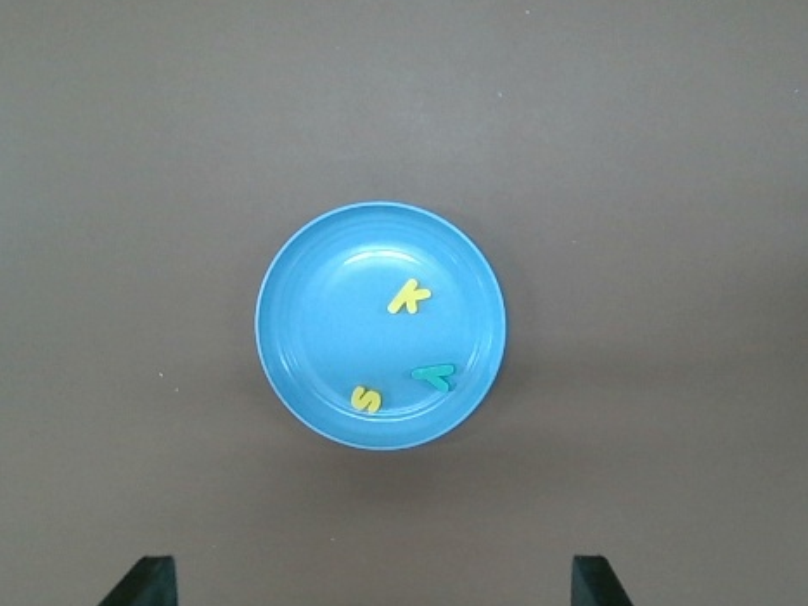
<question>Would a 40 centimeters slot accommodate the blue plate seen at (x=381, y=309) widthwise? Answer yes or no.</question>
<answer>Yes</answer>
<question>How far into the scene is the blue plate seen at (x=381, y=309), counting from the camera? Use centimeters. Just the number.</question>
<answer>54.4</answer>
